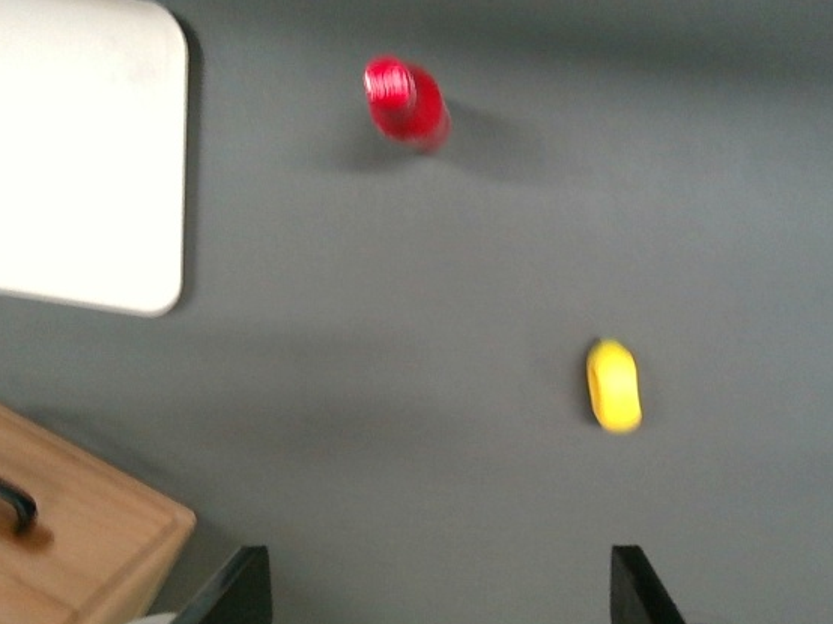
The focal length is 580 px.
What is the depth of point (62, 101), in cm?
49.9
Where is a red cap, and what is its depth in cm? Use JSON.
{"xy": [388, 80], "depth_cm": 32.0}
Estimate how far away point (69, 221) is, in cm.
52.4
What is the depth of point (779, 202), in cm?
51.7
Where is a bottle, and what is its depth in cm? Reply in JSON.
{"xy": [408, 109], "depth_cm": 34.1}
